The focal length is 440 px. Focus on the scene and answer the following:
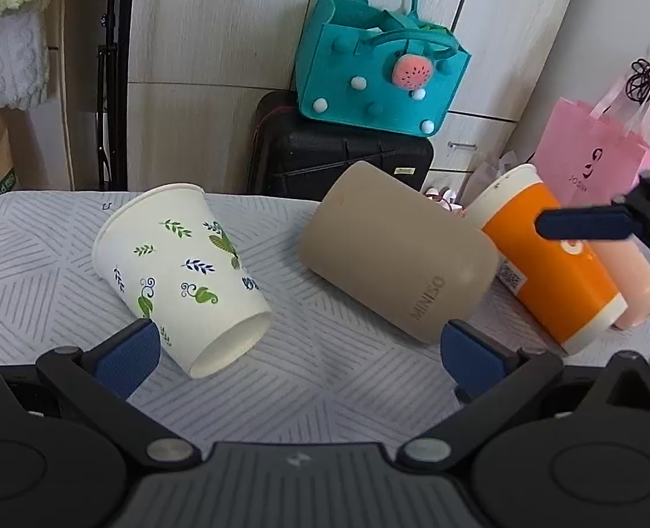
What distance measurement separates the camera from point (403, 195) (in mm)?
244

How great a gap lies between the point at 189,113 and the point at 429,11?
574 mm

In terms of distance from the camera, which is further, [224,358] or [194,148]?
[194,148]

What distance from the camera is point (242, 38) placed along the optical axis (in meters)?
0.77

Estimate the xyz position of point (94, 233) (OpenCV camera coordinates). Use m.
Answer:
(-0.146, -0.017, 0.252)

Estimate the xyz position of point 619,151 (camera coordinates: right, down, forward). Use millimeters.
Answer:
(636, -220, 761)

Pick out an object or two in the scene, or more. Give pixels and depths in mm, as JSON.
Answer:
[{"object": "beige MINISO cup", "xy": [400, 252], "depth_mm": 232}, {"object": "orange cup", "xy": [550, 258], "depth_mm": 279}, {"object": "striped tablecloth", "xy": [326, 375], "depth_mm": 234}, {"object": "pink cup", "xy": [635, 278], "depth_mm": 307}, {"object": "pink bag", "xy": [591, 158], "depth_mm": 845}, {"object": "black suitcase", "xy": [338, 152], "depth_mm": 781}]

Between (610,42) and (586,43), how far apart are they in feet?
0.27

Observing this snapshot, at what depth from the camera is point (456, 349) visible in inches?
5.43

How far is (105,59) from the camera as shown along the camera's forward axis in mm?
923

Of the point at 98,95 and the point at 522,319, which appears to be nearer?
the point at 522,319

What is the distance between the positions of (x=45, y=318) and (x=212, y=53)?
730 mm

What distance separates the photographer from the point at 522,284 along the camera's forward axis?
29.5cm

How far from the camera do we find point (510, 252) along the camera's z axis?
0.969ft

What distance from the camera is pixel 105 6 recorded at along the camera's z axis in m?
0.83

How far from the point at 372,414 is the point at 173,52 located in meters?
0.79

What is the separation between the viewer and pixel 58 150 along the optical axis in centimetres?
93.7

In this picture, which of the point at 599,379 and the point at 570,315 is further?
the point at 570,315
